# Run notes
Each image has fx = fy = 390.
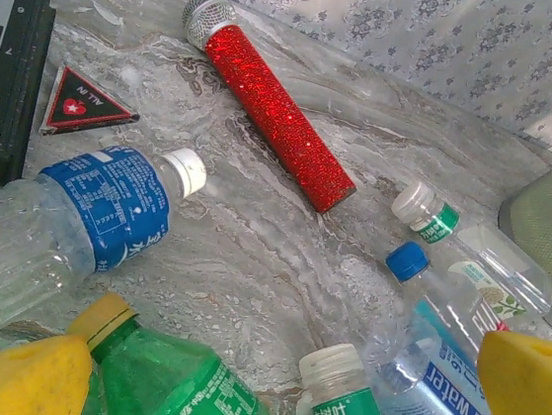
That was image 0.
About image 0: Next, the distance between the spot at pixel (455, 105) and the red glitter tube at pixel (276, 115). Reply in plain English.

Straight-line distance, the spot at pixel (455, 105) to the red glitter tube at pixel (276, 115): 16.9 inches.

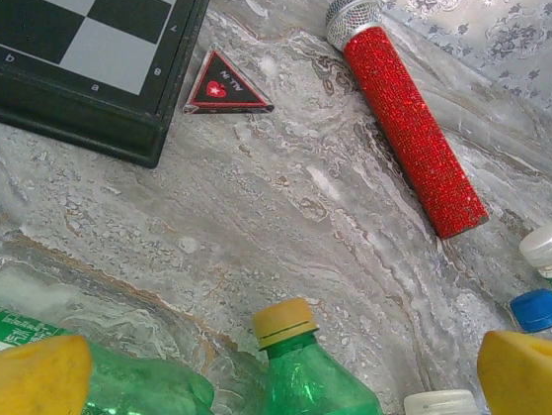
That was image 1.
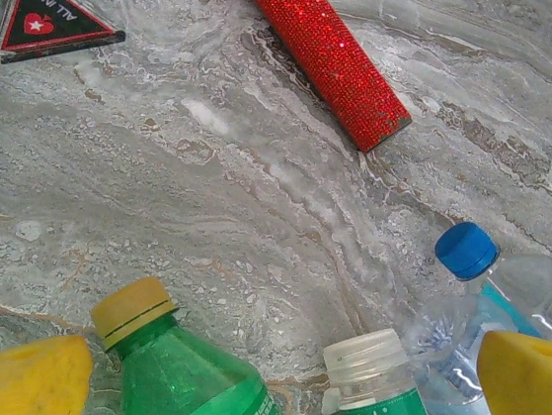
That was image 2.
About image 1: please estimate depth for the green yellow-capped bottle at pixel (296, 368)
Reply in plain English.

By my estimate, the green yellow-capped bottle at pixel (296, 368) is 7.0 inches from the camera.

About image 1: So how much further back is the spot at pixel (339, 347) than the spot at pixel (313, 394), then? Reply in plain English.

Relative to the spot at pixel (313, 394), the spot at pixel (339, 347) is further back by 2.8 inches.

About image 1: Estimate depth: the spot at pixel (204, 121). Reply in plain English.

Seen from the camera, the spot at pixel (204, 121) lies at a depth of 10.7 inches.

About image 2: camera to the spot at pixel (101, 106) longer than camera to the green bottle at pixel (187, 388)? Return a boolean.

true

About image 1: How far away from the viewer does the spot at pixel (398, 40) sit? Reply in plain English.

The spot at pixel (398, 40) lies at roughly 16.5 inches from the camera.

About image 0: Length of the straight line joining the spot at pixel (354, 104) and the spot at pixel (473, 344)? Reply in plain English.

The spot at pixel (354, 104) and the spot at pixel (473, 344) sit about 11.3 inches from each other.

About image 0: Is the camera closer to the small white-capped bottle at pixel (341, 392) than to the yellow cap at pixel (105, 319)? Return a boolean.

false

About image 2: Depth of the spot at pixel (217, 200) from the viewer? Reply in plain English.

From the lens, the spot at pixel (217, 200) is about 8.7 inches away.

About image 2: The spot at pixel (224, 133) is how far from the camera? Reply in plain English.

Looking through the camera, the spot at pixel (224, 133) is about 9.4 inches away.

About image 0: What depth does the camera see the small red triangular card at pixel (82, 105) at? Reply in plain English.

The image puts the small red triangular card at pixel (82, 105) at a depth of 10.9 inches.

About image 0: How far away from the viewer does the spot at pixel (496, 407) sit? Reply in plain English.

Looking through the camera, the spot at pixel (496, 407) is about 3.4 inches away.

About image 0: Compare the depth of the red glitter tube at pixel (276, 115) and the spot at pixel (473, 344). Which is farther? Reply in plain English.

Between the red glitter tube at pixel (276, 115) and the spot at pixel (473, 344), the object deeper in the scene is the red glitter tube at pixel (276, 115).

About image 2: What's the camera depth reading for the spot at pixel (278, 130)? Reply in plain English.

The distance from the camera to the spot at pixel (278, 130) comes out to 10.0 inches.

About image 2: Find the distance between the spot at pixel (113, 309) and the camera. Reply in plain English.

The camera sees the spot at pixel (113, 309) at a depth of 5.8 inches.

